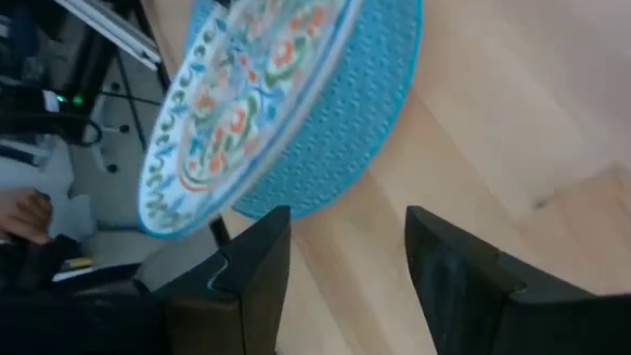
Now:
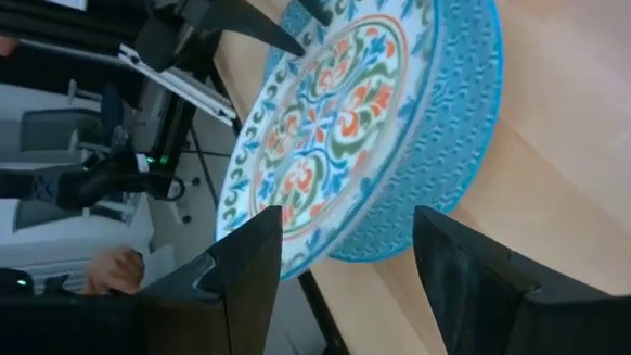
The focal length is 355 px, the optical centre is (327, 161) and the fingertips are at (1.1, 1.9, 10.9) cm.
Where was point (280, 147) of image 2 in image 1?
[210, 103]
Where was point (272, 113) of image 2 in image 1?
[201, 74]
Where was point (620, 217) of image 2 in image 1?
[503, 195]
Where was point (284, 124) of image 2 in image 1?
[214, 81]
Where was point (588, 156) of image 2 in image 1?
[485, 137]
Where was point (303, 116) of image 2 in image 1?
[234, 67]
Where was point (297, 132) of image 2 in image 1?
[228, 83]
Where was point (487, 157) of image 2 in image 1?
[396, 127]
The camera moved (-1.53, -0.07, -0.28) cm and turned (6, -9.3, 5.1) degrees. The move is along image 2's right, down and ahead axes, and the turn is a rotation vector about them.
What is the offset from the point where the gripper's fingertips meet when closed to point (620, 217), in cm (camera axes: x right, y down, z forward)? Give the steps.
In image 1: (503, 195)
Lens distortion: small, but there's too little parallax to triangulate reliably
Depth ≈ 13.5 cm
Right of the camera ≈ 11.4 cm
Down from the camera ≈ 2.2 cm
Offset = (right, down, depth) − fingertips = (11.4, 2.2, 13.5) − (1.1, 1.9, 10.9) = (10.3, 0.3, 2.6) cm
If I closed now, would that point be between the fingertips? no
